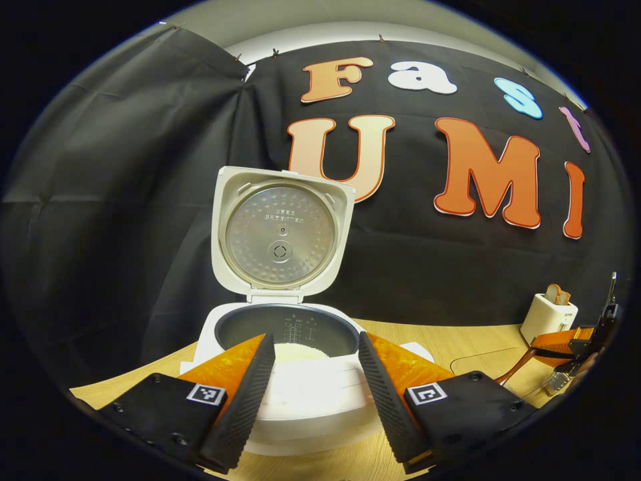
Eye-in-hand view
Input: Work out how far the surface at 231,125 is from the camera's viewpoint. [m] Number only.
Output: 0.739
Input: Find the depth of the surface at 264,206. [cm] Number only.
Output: 34.4
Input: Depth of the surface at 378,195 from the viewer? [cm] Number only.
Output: 55.2
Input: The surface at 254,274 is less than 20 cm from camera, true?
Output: no
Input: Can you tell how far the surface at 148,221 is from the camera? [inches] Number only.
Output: 18.9
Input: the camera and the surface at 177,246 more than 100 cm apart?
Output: no
